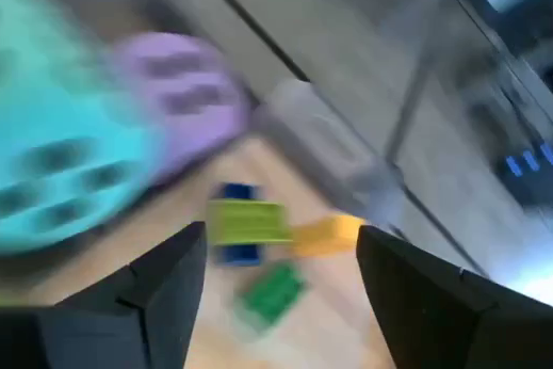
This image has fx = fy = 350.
How far from the tips of my gripper is the yellow brick at <327, 236> (mm)? No need to be exact.
Answer:
184 mm
